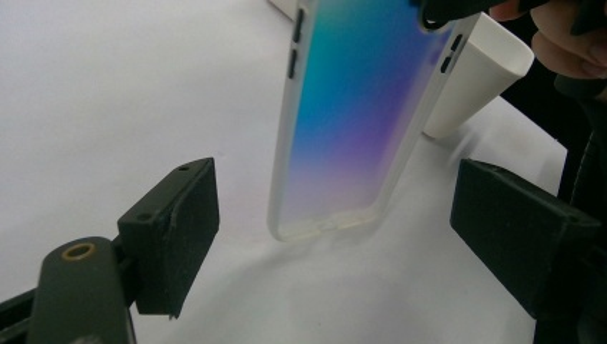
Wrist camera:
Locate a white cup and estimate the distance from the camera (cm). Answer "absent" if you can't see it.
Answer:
(x=478, y=79), 26 cm
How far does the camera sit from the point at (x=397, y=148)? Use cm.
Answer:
About 16 cm
